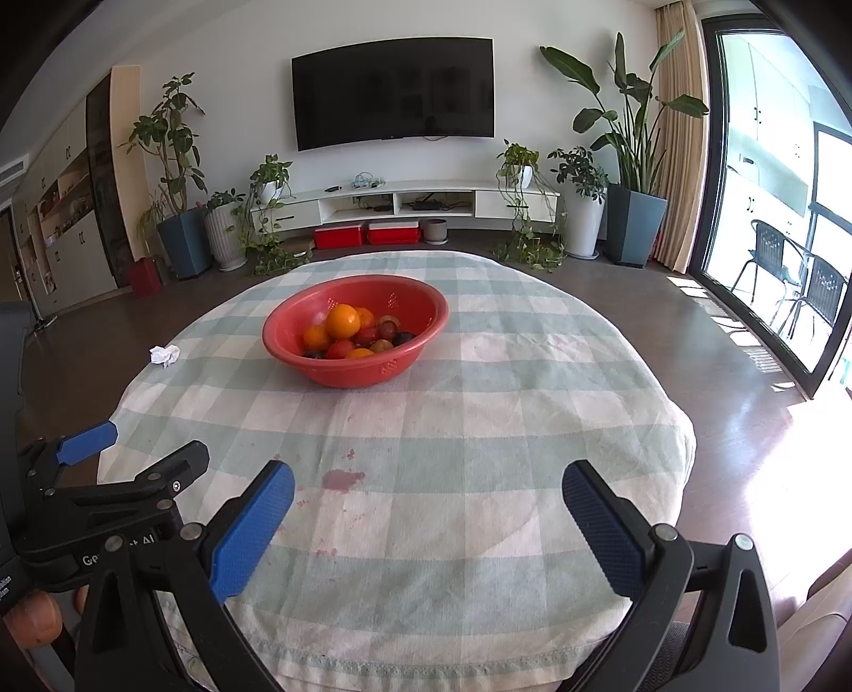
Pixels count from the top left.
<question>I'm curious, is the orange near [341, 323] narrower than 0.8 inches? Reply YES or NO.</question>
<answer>NO</answer>
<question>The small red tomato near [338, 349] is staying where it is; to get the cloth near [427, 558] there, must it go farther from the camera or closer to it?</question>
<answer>farther</answer>
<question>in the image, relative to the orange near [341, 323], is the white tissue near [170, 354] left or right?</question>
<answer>left</answer>
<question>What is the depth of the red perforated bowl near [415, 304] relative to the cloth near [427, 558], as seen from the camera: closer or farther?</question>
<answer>farther</answer>
